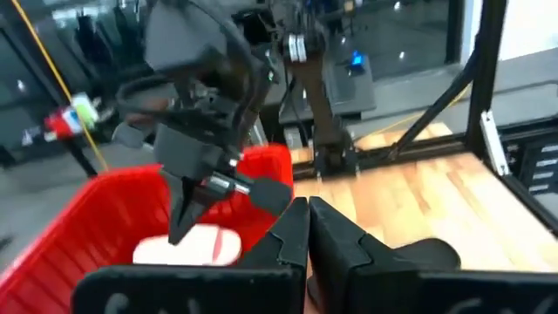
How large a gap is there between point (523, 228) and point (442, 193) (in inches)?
6.33

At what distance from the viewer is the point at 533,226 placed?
0.535 m

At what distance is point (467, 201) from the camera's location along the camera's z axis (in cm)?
62.2

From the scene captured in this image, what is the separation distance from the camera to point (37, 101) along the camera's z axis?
12.543 ft

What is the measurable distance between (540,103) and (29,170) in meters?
6.072

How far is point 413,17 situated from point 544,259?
12.057ft

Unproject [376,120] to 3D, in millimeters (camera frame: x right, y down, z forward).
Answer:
(985, -406, 2934)

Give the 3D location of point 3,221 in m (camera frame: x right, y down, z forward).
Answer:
(-2.968, 0.653, 2.979)

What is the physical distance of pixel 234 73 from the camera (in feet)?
0.821

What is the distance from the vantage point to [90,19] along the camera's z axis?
3.356 m

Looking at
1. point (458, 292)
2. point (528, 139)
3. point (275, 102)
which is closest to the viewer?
point (458, 292)

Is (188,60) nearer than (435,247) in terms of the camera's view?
Yes

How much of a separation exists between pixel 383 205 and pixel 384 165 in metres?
0.159

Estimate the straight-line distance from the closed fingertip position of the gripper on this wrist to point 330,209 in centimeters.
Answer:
2.1

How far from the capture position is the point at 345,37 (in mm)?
3522

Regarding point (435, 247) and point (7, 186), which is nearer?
point (435, 247)

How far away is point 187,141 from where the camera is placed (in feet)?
0.822

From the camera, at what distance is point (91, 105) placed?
215.3 cm

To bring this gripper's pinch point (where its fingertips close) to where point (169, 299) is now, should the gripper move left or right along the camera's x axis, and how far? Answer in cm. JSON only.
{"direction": "left", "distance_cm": 2.4}

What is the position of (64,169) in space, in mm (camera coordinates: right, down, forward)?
(-2967, 134, 3806)

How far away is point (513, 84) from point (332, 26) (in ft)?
6.508

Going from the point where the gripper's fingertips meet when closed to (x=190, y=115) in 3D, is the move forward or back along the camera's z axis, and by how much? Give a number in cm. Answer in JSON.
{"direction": "forward", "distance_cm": 15.4}

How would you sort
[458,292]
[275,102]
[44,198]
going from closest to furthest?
[458,292]
[275,102]
[44,198]

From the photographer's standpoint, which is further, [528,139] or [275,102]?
[275,102]

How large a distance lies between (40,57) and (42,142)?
2.104 m

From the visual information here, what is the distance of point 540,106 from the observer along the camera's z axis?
2.102m

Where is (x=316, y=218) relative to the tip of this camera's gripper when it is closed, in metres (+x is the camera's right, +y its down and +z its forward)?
(0.001, -0.001, -0.023)
